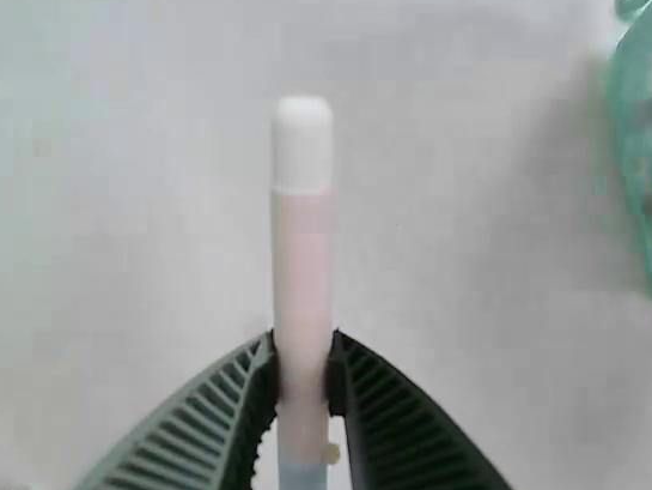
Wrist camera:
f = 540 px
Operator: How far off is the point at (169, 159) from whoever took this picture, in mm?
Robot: 307 mm.
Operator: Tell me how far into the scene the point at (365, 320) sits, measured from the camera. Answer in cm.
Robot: 28.6 cm.
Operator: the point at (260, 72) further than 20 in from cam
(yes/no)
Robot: No.
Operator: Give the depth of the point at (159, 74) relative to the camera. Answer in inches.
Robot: 12.0 in.
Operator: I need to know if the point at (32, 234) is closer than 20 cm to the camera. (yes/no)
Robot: No.
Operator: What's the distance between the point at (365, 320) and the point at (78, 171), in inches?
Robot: 7.5 in.
